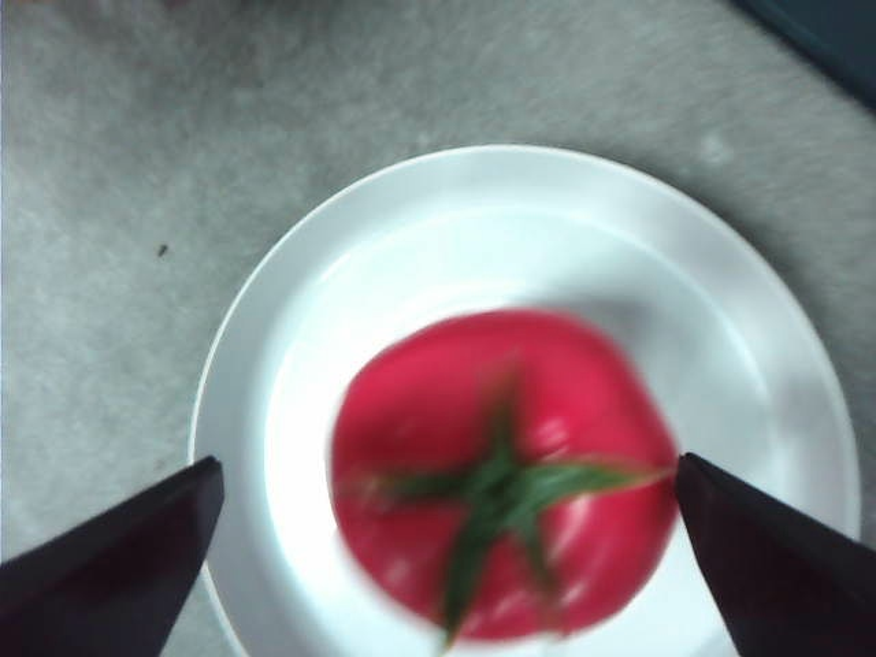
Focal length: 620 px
EE vertical move in image to aim at the plate at (342,273): Up.
estimated depth of the plate at (342,273): 0.20 m.
fingertips to the tomato at (503,471): 0.01 m.
